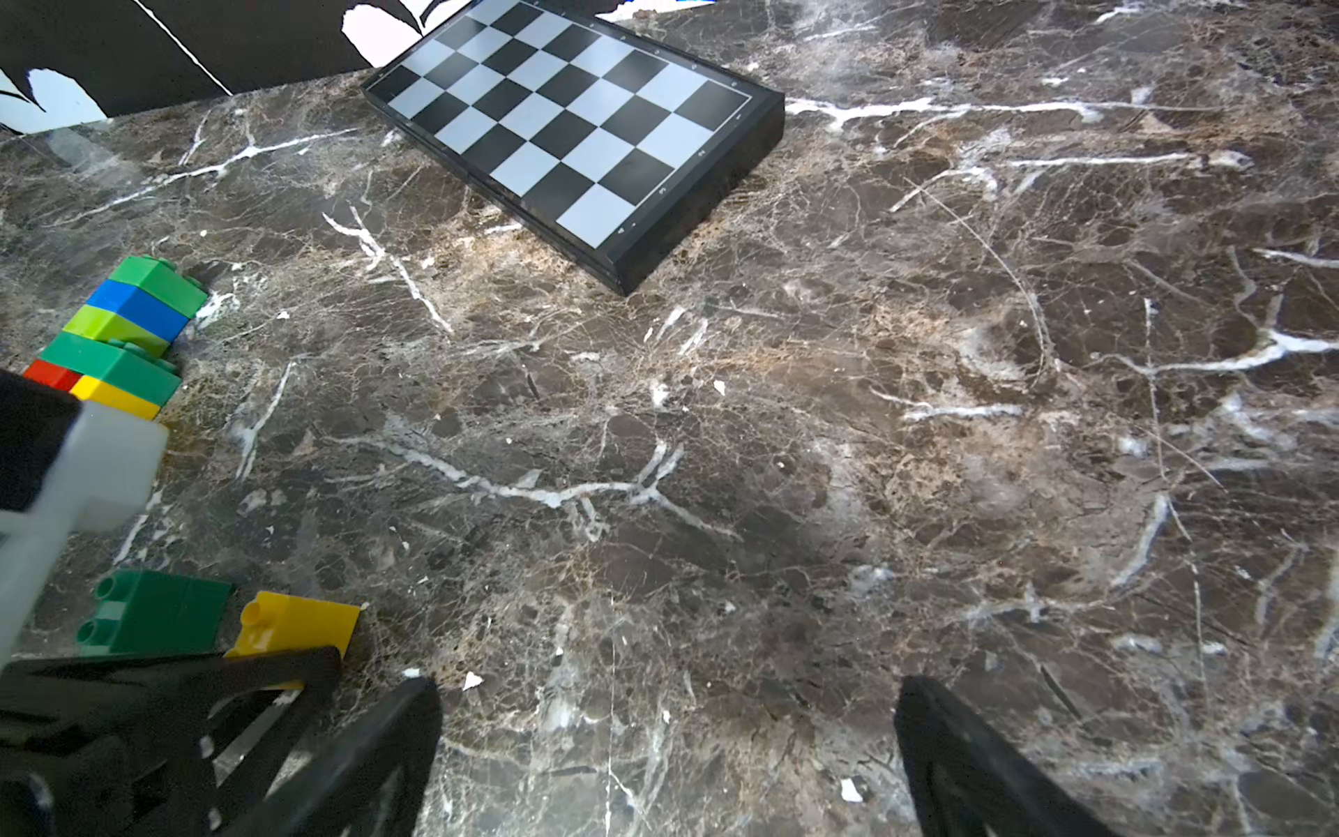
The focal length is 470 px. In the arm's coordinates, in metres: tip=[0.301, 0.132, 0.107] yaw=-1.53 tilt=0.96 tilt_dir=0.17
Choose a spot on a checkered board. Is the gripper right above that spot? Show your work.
Checkered board: pixel (597, 129)
Going straight down, the gripper lands at: (710, 696)
Gap right in the picture ≈ -0.054 m
Gap up in the picture ≈ 0.280 m
Picture right, in the arm's axes = (cos(yaw), sin(yaw)) = (cos(-1.53), sin(-1.53)) = (0.041, -0.999)
Picture up, in the arm's axes = (-sin(yaw), cos(yaw)) = (0.999, 0.041)
Move = gap right × picture right + gap up × picture up = -0.054 × (0.041, -0.999) + 0.280 × (0.999, 0.041) = (0.278, 0.065) m
New position = tip + move = (0.301, 0.132) + (0.278, 0.065) = (0.579, 0.197) m
Length of the move = √(0.278² + 0.065²) = 0.285 m
Lined up (within 0.02 m)? 0.285 ≥ 0.02, so no
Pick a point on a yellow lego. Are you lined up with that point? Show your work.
Yellow lego: pixel (286, 623)
Going straight down, the gripper lands at: (710, 696)
Gap right in the picture ≈ -0.159 m
Gap up in the picture ≈ 0.022 m
Picture right, in the arm's axes = (cos(yaw), sin(yaw)) = (cos(-1.53), sin(-1.53)) = (0.041, -0.999)
Picture up, in the arm's axes = (-sin(yaw), cos(yaw)) = (0.999, 0.041)
Move = gap right × picture right + gap up × picture up = -0.159 × (0.041, -0.999) + 0.022 × (0.999, 0.041) = (0.015, 0.160) m
New position = tip + move = (0.301, 0.132) + (0.015, 0.160) = (0.316, 0.292) m
Length of the move = √(0.015² + 0.160²) = 0.161 m
Lined up (within 0.02 m)? 0.161 ≥ 0.02, so no
